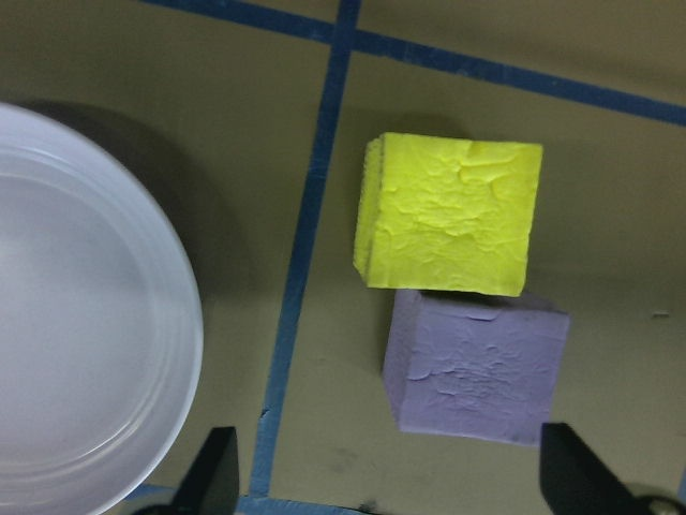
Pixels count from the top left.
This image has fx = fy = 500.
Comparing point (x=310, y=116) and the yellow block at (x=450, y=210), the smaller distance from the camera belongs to the yellow block at (x=450, y=210).
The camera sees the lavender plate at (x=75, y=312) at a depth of 9.3 inches.
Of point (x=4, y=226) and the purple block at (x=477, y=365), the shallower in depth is the purple block at (x=477, y=365).
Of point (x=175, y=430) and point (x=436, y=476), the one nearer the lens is point (x=175, y=430).
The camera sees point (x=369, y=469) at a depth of 10.3 inches.
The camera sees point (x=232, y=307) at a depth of 9.6 inches.
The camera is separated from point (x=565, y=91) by 9.6 inches.
